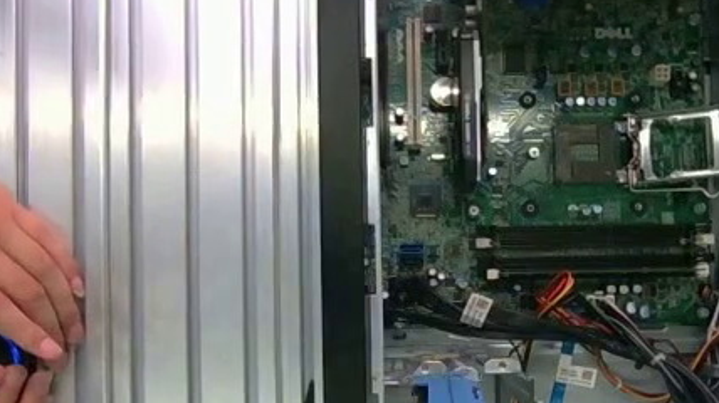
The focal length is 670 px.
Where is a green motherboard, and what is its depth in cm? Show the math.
Location: (546, 205)
Edge pixels: (537, 291), (549, 1)
Size in the image = sqrt((549 - 537)^2 + (291 - 1)^2) = 290 px
Actual size: about 20.1 cm
Depth = focal length * actual size / size in the image = 670 * 20.1 / 290 = 46.4 cm
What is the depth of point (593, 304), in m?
0.411
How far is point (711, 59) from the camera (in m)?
0.459
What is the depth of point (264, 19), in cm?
47.1
